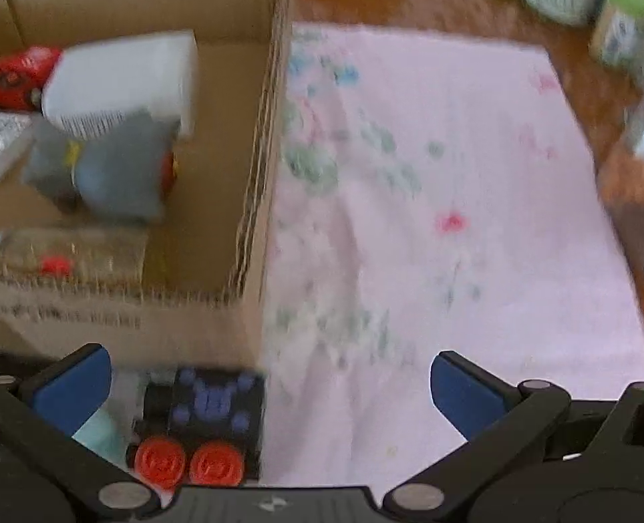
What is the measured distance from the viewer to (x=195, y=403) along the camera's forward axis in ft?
0.596

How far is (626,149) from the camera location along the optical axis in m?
0.273

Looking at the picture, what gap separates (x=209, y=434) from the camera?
0.175m

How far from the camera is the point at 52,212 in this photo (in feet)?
0.769

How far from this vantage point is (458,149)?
298mm

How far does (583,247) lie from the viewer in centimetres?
26.4

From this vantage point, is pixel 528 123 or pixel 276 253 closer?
pixel 276 253

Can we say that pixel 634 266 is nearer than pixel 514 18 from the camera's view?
Yes

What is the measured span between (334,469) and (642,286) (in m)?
0.208

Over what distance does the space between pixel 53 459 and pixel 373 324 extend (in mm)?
184

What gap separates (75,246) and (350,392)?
132mm

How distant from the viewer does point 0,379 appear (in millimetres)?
84

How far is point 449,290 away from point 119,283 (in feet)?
0.514

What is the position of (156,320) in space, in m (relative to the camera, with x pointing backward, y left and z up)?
(-0.156, 0.054, -0.020)

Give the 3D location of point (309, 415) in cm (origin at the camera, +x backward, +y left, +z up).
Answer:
(-20.9, 0.5, -6.7)

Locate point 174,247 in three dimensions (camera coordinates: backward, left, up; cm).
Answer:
(-23.1, 7.1, 0.6)

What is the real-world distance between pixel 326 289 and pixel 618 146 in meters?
0.211

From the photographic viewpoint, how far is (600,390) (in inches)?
8.63

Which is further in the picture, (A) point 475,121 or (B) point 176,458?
(A) point 475,121

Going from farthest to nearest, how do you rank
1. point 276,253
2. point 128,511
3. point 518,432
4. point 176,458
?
point 276,253
point 176,458
point 518,432
point 128,511

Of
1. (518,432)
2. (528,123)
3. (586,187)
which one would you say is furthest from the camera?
(528,123)

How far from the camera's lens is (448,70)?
0.340 metres

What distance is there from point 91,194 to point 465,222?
0.195 metres
